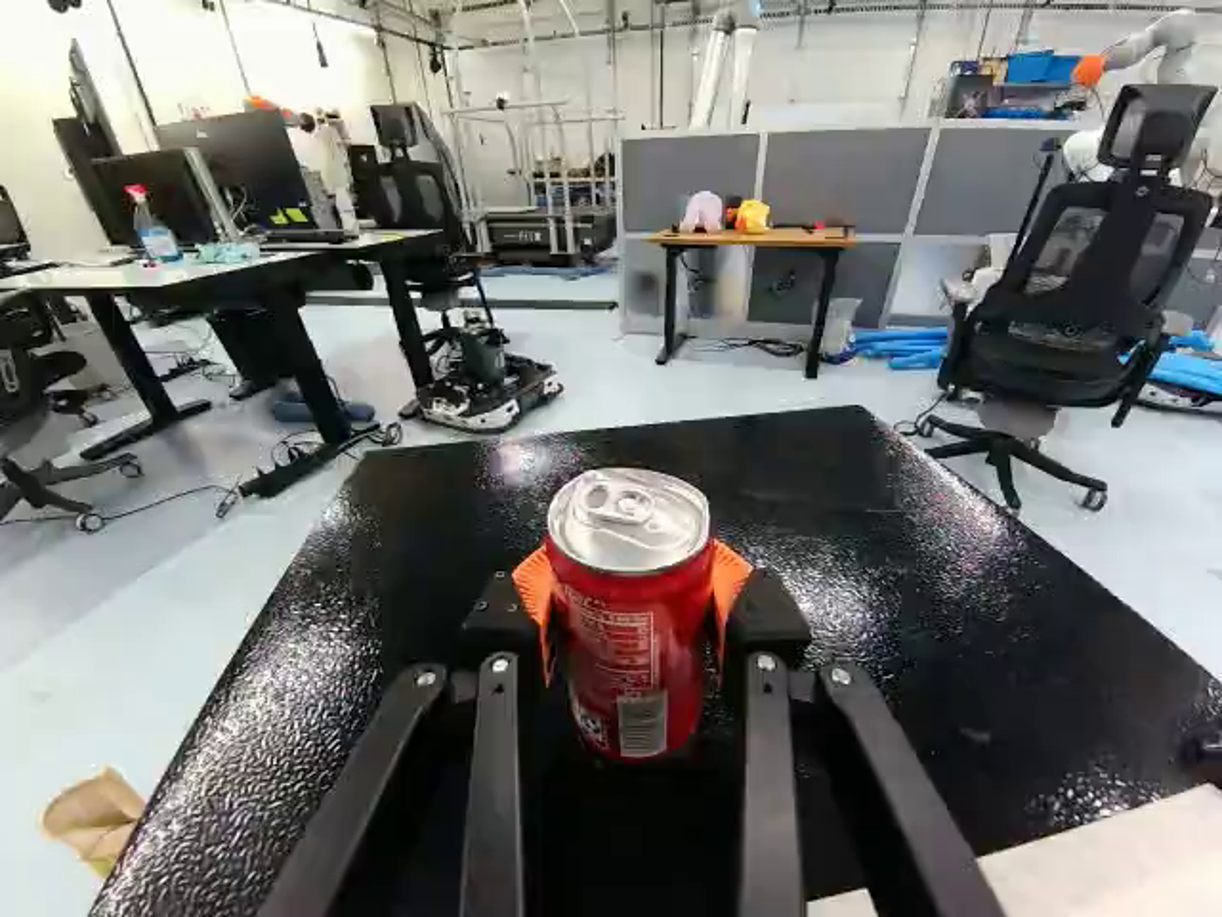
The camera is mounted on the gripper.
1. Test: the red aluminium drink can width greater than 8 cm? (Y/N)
N.
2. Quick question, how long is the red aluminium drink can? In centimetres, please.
11.0 cm.
